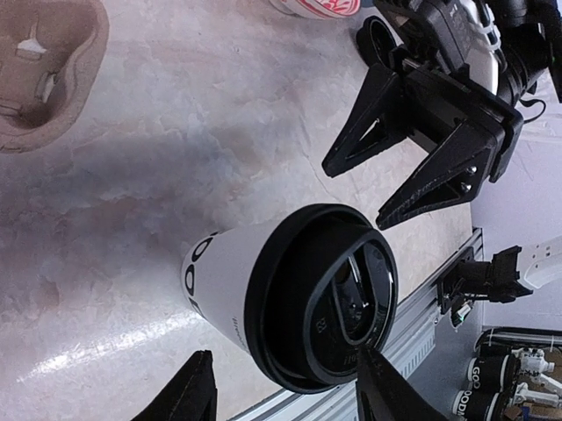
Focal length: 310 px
So how far away from us is the cup seen at (263, 289) in this picture? Answer: about 4.3 in
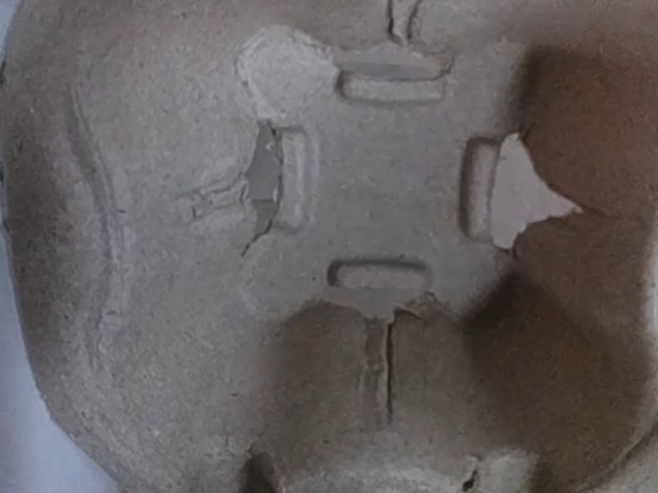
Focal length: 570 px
So how far away from us is the moulded pulp carrier seen at (370, 197) in this picture? Answer: about 4.1 in
